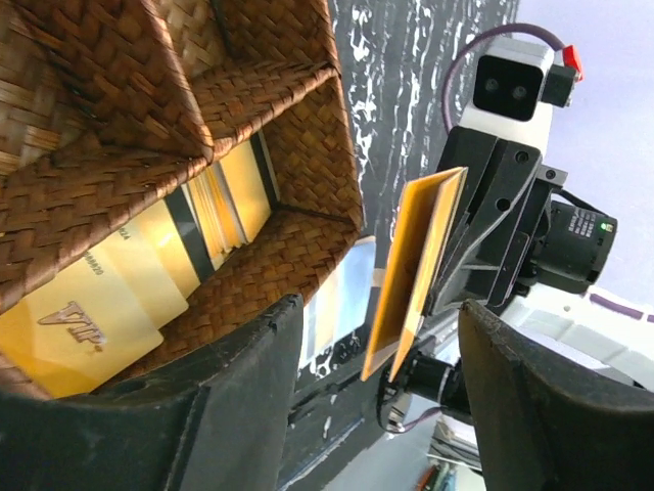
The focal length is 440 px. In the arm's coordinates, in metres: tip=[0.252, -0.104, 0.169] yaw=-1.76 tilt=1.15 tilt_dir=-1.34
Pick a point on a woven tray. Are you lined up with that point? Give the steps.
Woven tray: at (118, 91)
Going straight down, the gripper lands at: (116, 226)
Error right in the picture: about 0.007 m
Error up in the picture: about 0.058 m
Picture right, in the arm's axes = (cos(yaw), sin(yaw)) = (cos(-1.76), sin(-1.76)) = (-0.188, -0.982)
Picture up, in the arm's axes = (-sin(yaw), cos(yaw)) = (0.982, -0.188)
Move = error right * picture right + error up * picture up = 0.007 * (-0.188, -0.982) + 0.058 * (0.982, -0.188) = (0.056, -0.018) m
Goal = tip + move = (0.252, -0.104) + (0.056, -0.018) = (0.308, -0.122) m
Distance to move = sqrt(0.056^2 + (-0.018)^2) = 0.059 m
Lined up (within 0.02 m)? 0.059 >= 0.02, so no
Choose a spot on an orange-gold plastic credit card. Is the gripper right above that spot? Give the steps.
Orange-gold plastic credit card: at (430, 193)
Going straight down, the gripper lands at: (116, 226)
Error right in the picture: about 0.031 m
Error up in the picture: about 0.029 m
Picture right, in the arm's axes = (cos(yaw), sin(yaw)) = (cos(-1.76), sin(-1.76)) = (-0.188, -0.982)
Picture up, in the arm's axes = (-sin(yaw), cos(yaw)) = (0.982, -0.188)
Move = error right * picture right + error up * picture up = 0.031 * (-0.188, -0.982) + 0.029 * (0.982, -0.188) = (0.023, -0.036) m
Goal = tip + move = (0.252, -0.104) + (0.023, -0.036) = (0.275, -0.140) m
Distance to move = sqrt(0.023^2 + (-0.036)^2) = 0.043 m
Lined up (within 0.02 m)? 0.043 >= 0.02, so no
